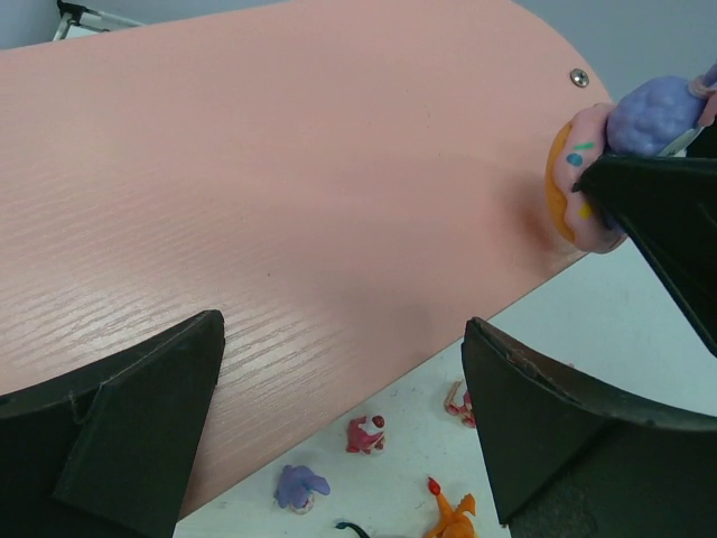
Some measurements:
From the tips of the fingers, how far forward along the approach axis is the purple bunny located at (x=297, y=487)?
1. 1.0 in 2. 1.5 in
1

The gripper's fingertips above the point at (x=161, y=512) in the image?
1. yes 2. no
1

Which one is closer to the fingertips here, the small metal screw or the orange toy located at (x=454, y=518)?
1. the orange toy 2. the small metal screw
2

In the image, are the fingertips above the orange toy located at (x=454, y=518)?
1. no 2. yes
2

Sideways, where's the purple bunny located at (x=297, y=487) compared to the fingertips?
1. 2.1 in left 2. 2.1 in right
1

